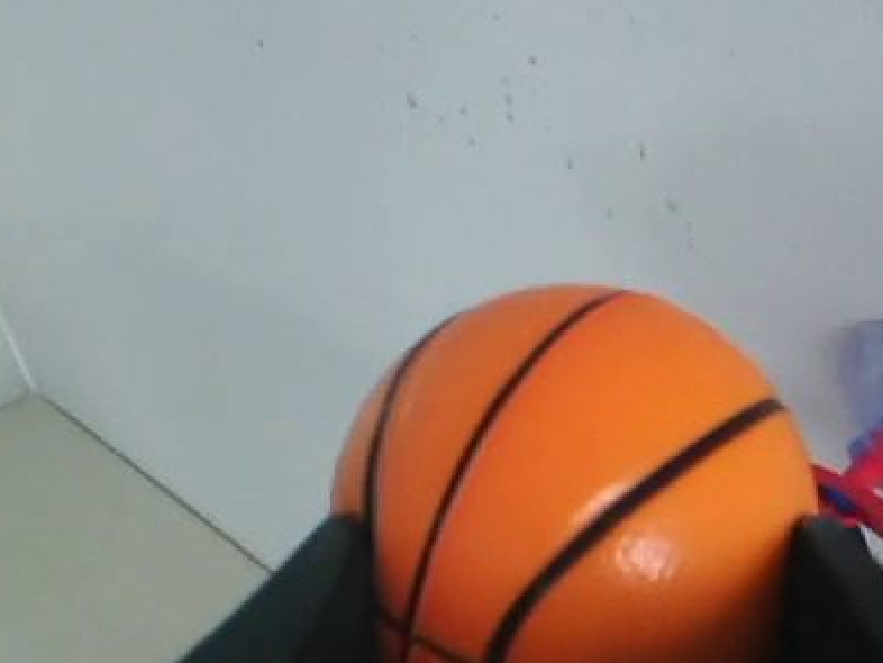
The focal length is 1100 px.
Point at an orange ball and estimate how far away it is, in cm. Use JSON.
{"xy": [578, 473], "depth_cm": 10.3}
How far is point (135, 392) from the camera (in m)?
0.610
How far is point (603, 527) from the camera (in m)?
0.101
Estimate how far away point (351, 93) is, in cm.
30.9
